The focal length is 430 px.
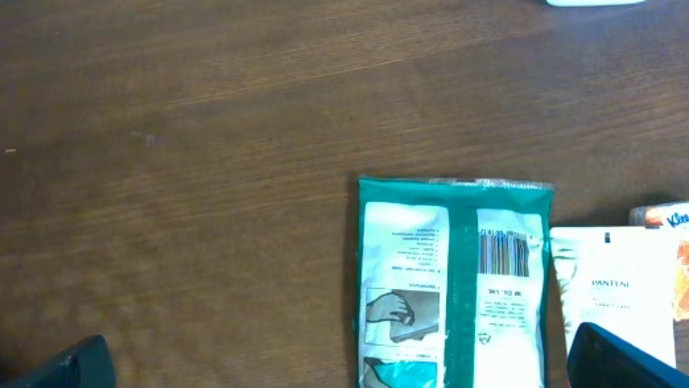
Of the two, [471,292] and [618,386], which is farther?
[471,292]

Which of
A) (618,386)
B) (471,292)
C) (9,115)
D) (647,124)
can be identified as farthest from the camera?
(9,115)

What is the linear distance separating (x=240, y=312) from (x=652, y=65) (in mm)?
377

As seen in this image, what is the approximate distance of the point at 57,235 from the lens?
347mm

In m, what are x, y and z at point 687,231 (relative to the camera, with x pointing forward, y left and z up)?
(0.288, -0.227, -0.025)

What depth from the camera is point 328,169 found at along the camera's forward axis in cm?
34.5

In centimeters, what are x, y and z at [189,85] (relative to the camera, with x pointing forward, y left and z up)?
(36.9, 13.5, 9.4)

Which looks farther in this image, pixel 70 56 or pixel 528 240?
pixel 70 56

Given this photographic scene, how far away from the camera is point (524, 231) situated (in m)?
0.309

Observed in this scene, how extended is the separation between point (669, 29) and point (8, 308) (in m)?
0.580

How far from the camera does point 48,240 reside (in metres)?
0.346

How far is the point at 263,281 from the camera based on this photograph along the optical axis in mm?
328

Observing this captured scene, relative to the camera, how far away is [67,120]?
369mm

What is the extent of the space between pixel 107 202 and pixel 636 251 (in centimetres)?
39.8

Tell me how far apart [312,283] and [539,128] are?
0.214 m

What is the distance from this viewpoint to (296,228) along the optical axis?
335 millimetres

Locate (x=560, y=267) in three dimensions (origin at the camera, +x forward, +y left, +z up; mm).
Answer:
(302, -151, -51)

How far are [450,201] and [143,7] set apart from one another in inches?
12.77

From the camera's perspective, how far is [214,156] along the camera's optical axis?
0.353 metres

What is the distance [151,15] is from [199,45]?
5.9 cm

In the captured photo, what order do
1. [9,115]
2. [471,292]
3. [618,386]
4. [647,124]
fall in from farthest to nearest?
1. [9,115]
2. [647,124]
3. [471,292]
4. [618,386]

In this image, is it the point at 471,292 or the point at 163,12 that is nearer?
the point at 471,292

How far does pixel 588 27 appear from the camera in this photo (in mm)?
357
